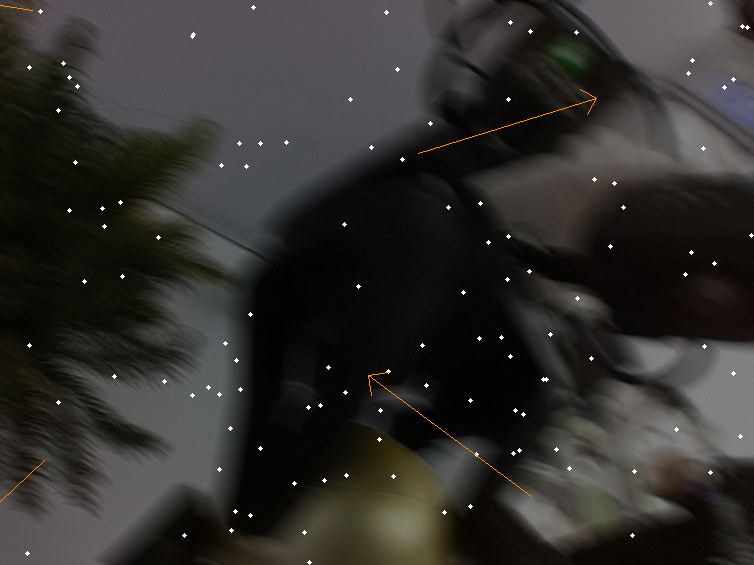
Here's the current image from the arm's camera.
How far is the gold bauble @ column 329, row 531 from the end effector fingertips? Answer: 2.5 centimeters
